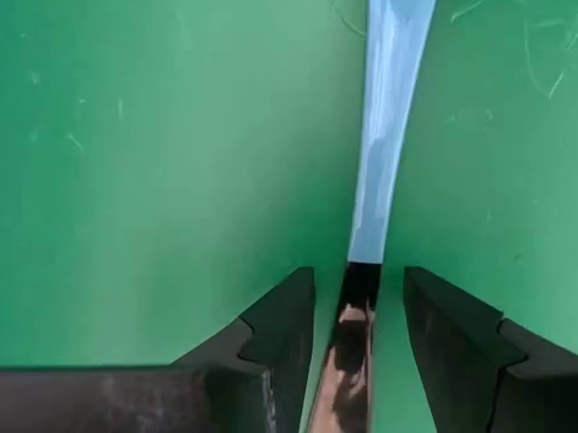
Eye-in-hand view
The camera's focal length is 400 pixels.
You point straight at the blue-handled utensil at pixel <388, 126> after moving 0.2 inches to the right and 1.7 inches up.
